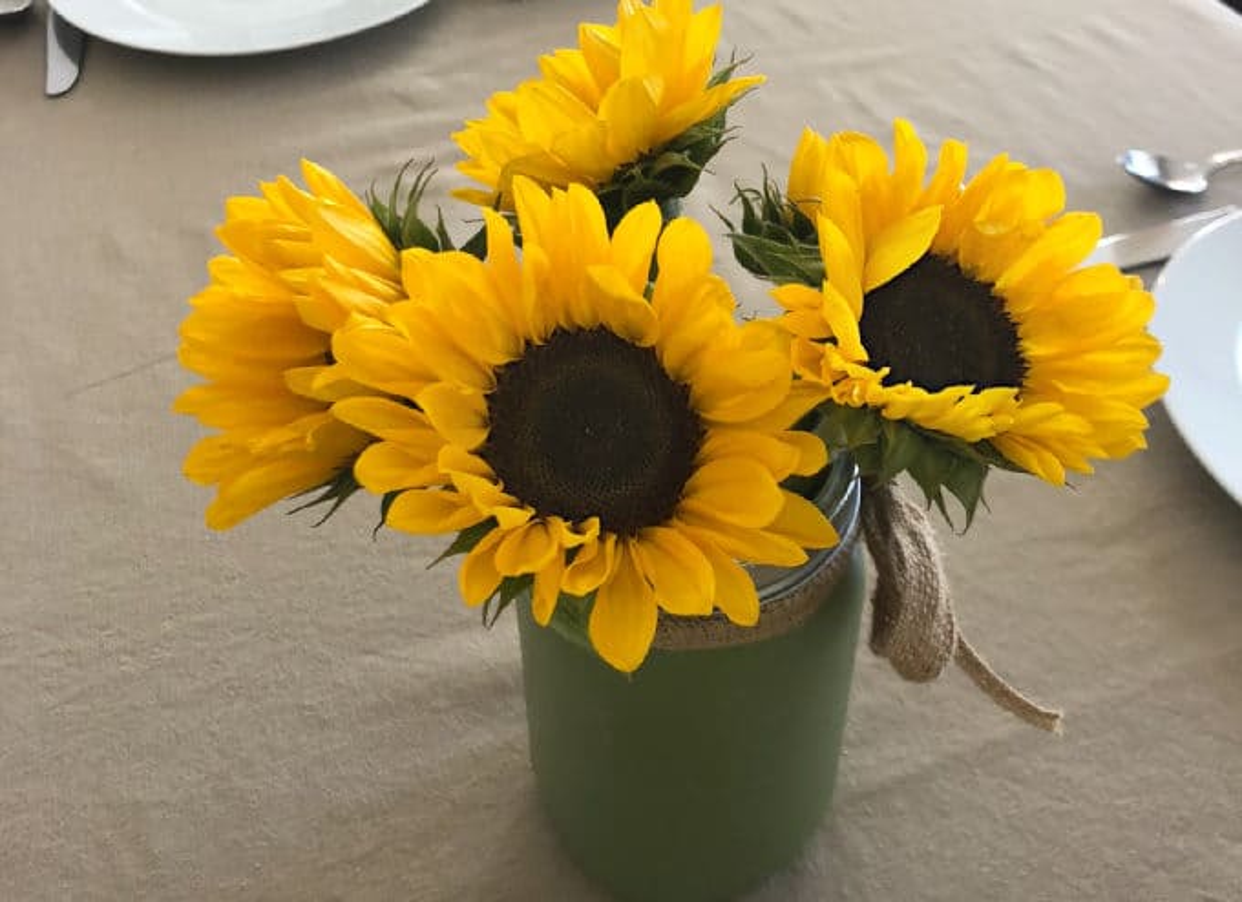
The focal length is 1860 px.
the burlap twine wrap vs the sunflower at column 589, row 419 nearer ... the sunflower
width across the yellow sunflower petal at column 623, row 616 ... 1.6 centimetres
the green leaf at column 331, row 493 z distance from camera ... 47.1 centimetres
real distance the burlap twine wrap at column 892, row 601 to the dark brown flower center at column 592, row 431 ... 14.1 centimetres
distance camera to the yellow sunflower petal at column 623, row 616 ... 44.1 centimetres
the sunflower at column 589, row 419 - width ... 11.6 centimetres
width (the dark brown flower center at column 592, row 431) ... 5.2 centimetres
